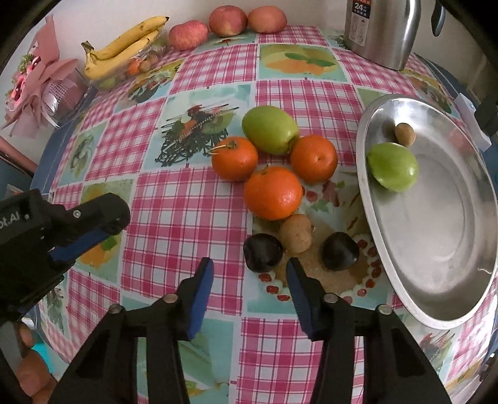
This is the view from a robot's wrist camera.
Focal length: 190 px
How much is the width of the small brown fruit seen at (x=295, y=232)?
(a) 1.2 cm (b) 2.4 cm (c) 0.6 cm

(b) 2.4 cm

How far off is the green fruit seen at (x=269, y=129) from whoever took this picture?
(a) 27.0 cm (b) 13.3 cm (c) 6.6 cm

(b) 13.3 cm

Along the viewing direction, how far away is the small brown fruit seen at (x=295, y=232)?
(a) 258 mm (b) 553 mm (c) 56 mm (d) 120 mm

(d) 120 mm

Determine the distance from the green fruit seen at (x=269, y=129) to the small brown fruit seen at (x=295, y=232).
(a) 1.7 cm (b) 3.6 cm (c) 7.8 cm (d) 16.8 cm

(c) 7.8 cm

